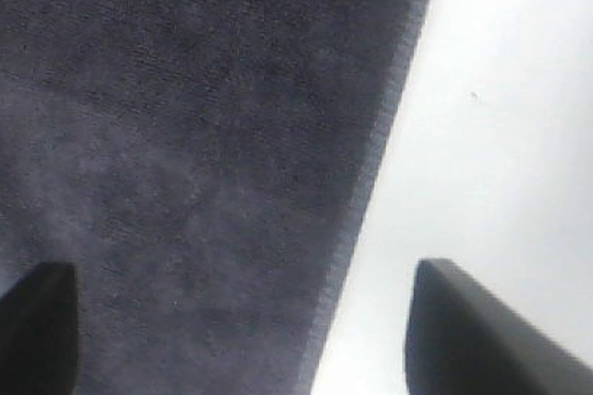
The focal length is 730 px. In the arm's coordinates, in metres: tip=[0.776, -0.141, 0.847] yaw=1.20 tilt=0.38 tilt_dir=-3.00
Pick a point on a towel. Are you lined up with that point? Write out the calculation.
Towel: pixel (111, 92)
Going straight down, the gripper lands at: (298, 215)
Gap right in the image ≈ -0.059 m
Gap up in the image ≈ 0.037 m
Image right, in the arm's axes = (cos(yaw), sin(yaw)) = (cos(1.20), sin(1.20)) = (0.362, 0.932)
Image up, in the arm's axes = (-sin(yaw), cos(yaw)) = (-0.932, 0.362)
Move = gap right × image right + gap up × image up = -0.059 × (0.362, 0.932) + 0.037 × (-0.932, 0.362) = (-0.056, -0.042) m
Target = tip + move = (0.776, -0.141) + (-0.056, -0.042) = (0.720, -0.183) m
Distance to move = √((-0.056)² + (-0.042)²) = 0.070 m
Lined up (within 0.02 m)? 0.070 ≥ 0.02, so no
